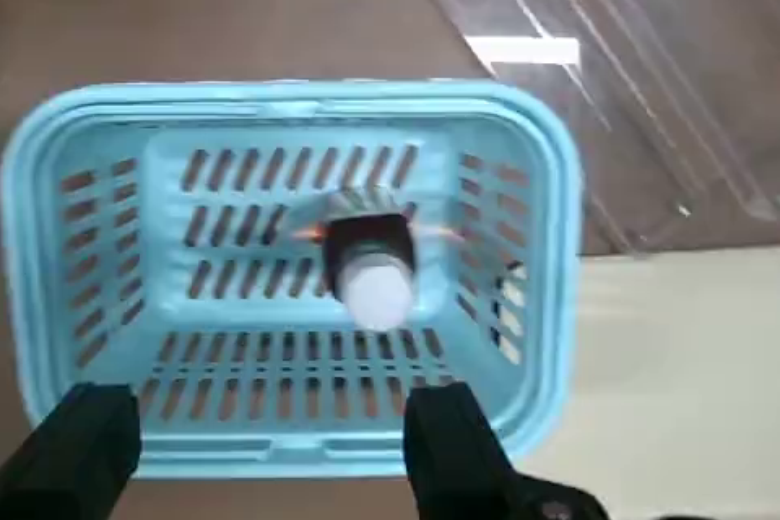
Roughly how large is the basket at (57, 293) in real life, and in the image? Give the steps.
Actual size ≈ 32.2 cm
Edges: (8, 283), (576, 277)
Apparent size = √((576 - 8)² + (283 - 277)²) = 568 px
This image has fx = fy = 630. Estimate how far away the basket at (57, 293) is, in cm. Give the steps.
Distance from the camera = focal length × actual size / apparent size = 630 × 32.2 / 568 = 35.7 cm
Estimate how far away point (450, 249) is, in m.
0.524
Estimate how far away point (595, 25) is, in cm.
50.1
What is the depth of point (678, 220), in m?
0.529
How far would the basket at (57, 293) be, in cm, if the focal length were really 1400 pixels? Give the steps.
Distance from the camera = focal length × actual size / apparent size = 1400 × 32.2 / 568 = 79.4 cm
